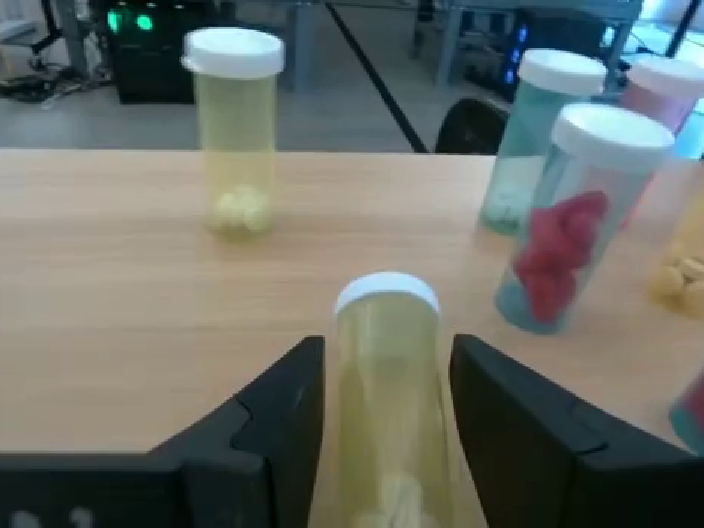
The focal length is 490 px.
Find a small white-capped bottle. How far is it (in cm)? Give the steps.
Location: (387, 394)
Opposite edges: (339, 407), (442, 406)
Apparent size = √((442 - 339)² + (407 - 406)²) = 103 px
True size ≈ 2.1 cm
Distance from the camera = focal length · true size / apparent size = 490 · 2.1 / 103 = 10.0 cm
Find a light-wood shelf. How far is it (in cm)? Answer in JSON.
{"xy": [54, 286], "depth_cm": 14.7}
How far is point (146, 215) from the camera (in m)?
0.175
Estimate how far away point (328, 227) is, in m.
0.182
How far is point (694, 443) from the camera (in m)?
0.123
